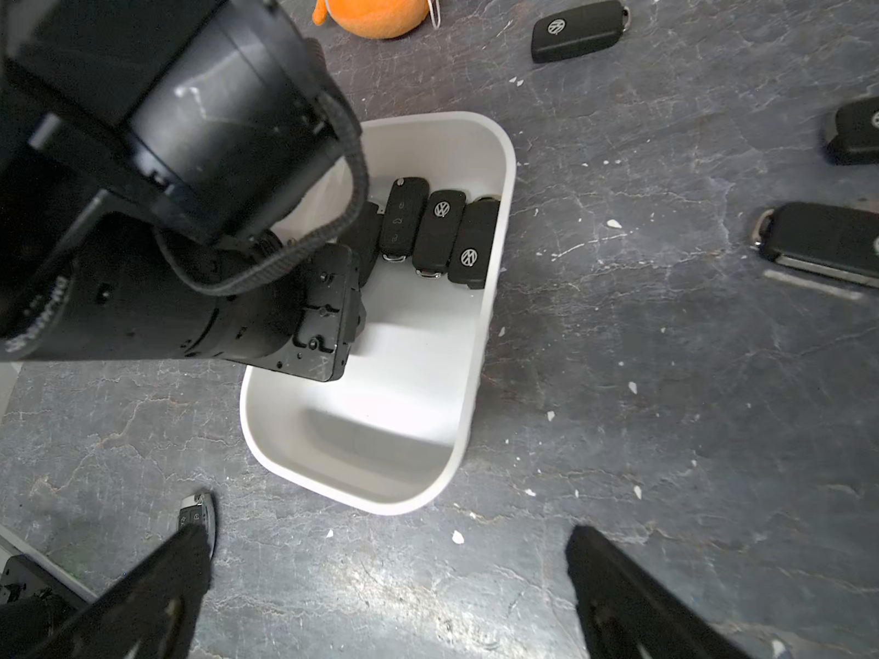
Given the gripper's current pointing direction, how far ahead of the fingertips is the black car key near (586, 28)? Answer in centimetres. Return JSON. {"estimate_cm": 28.9}
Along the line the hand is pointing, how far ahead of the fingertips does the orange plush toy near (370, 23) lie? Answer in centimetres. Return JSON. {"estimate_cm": 35.6}
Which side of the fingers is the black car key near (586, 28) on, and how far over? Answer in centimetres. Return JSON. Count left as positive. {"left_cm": -14.6}
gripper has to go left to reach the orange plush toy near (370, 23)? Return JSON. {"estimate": true}
